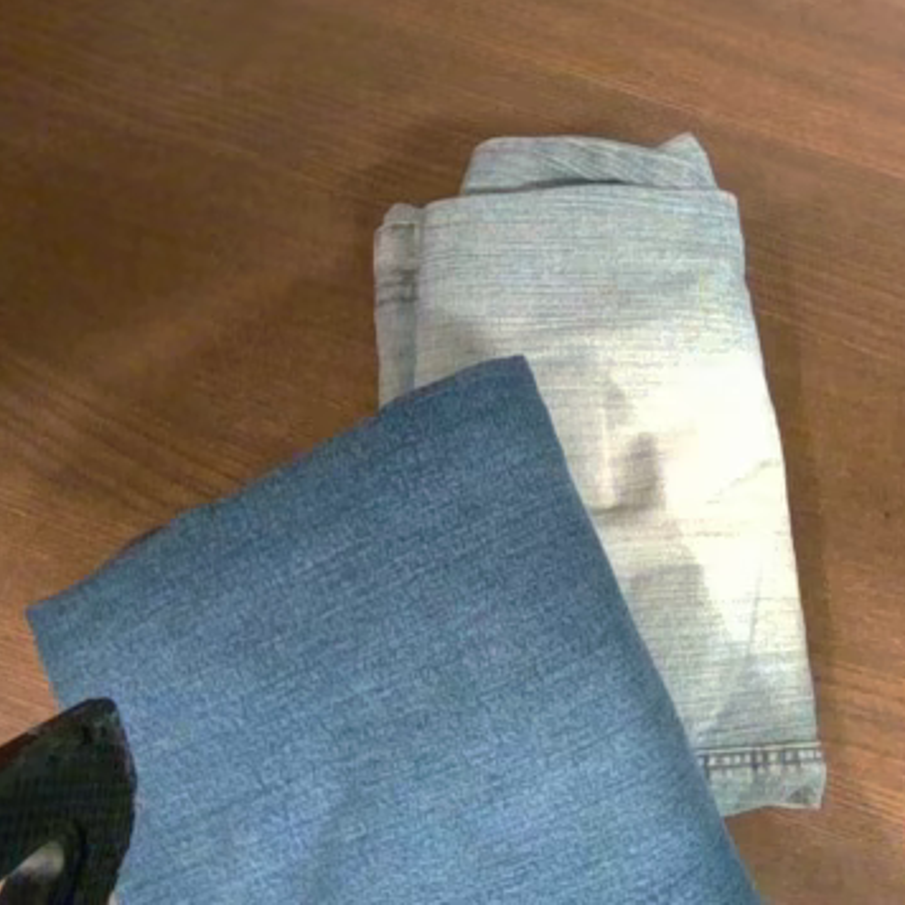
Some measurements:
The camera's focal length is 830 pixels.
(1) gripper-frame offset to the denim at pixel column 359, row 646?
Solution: 0.049 m left, 0.078 m down, 0.112 m forward
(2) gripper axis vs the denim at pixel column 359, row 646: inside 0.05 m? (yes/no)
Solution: No
